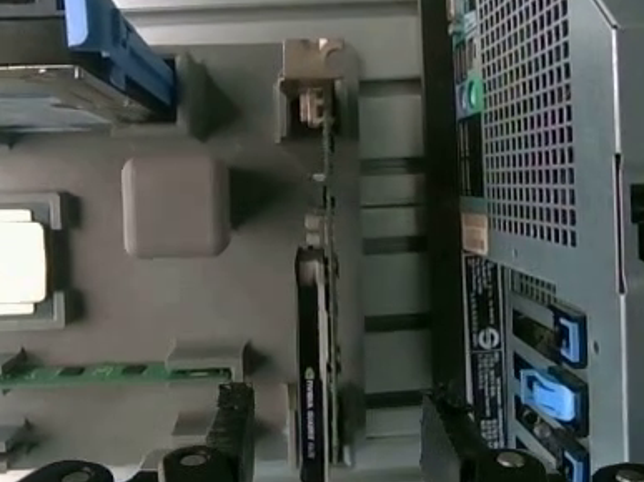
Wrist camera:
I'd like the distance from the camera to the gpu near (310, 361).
Around 25.6 centimeters.
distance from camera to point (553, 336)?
Around 21.3 centimeters.
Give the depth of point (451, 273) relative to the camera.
Around 32.2 centimeters.
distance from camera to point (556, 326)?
Around 20.8 centimeters.
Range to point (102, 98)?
Around 21.9 centimeters.
